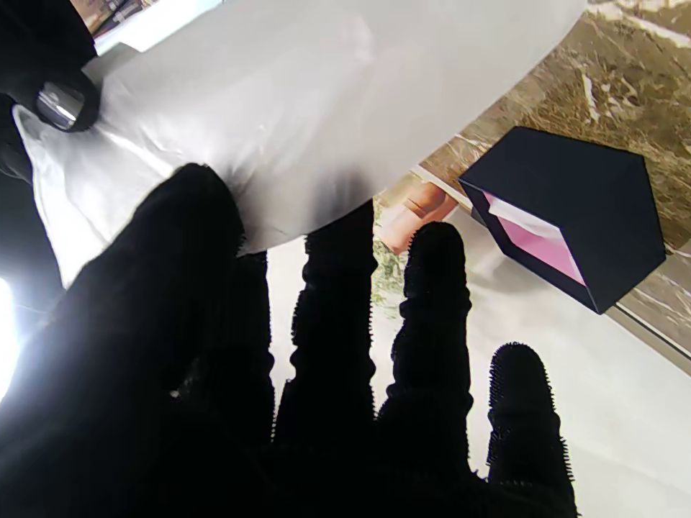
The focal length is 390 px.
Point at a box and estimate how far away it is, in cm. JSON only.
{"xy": [557, 189], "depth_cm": 29.8}
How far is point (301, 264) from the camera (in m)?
0.923
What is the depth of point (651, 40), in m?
0.205
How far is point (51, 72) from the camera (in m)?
0.126
